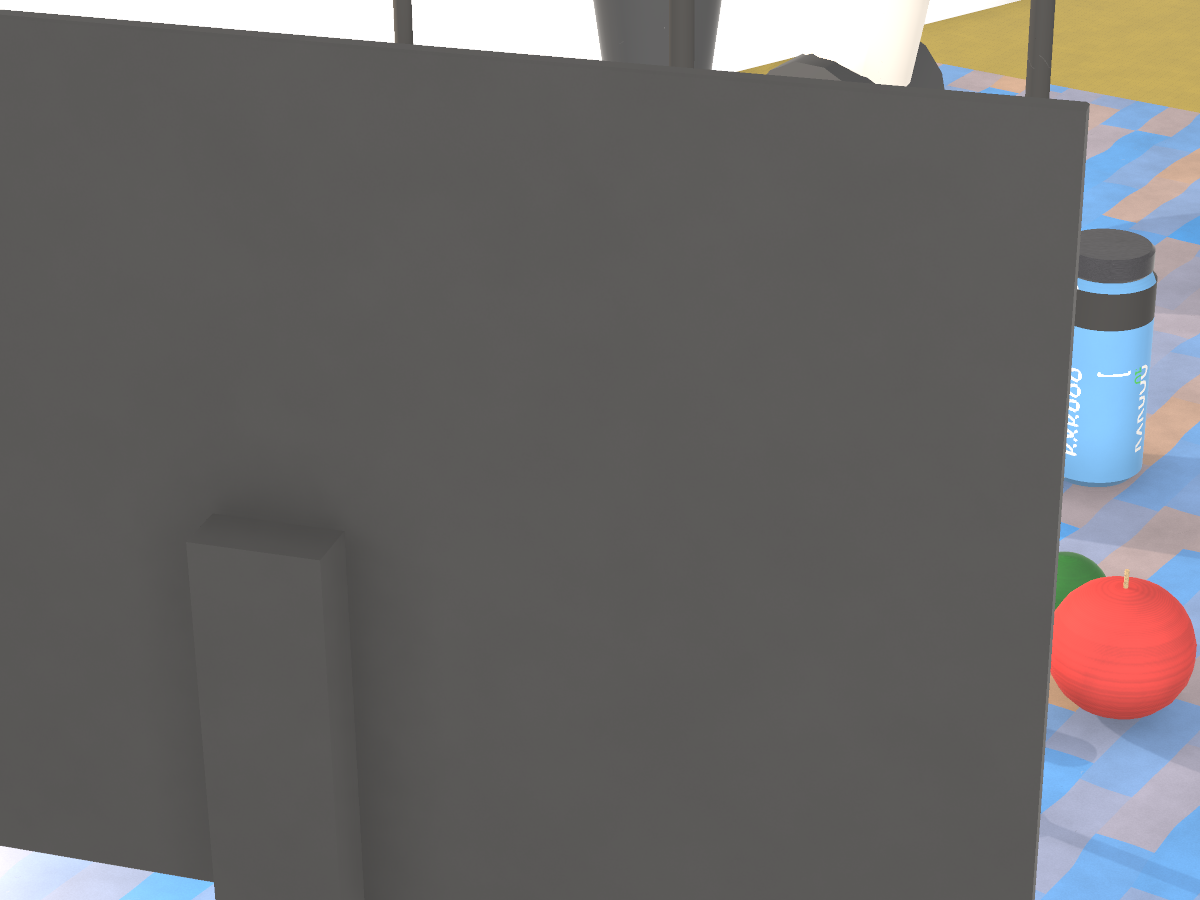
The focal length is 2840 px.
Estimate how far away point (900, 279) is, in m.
0.981
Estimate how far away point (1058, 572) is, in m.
1.546
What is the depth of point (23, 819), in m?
1.203
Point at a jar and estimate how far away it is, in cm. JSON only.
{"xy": [1110, 357], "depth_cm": 170.0}
